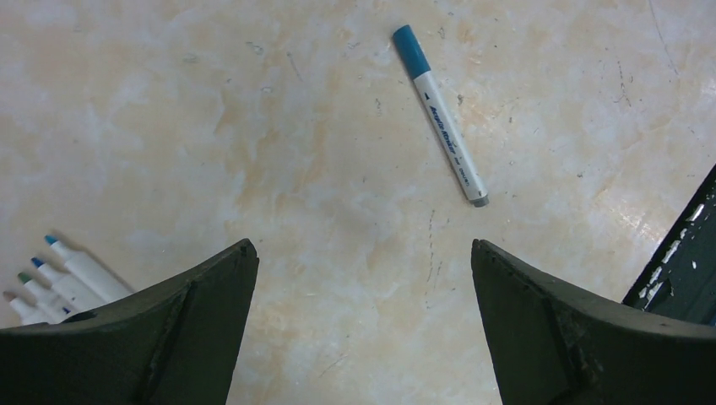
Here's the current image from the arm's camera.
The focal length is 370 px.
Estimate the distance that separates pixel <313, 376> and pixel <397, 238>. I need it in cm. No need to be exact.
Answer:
11 centimetres
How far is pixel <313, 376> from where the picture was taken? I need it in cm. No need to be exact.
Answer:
25 centimetres
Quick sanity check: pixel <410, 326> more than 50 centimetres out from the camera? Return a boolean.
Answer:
false
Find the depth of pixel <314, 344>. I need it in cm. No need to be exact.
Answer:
24 centimetres
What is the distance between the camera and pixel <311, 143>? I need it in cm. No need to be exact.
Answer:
23 centimetres
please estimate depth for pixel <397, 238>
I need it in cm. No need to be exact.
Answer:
24 centimetres
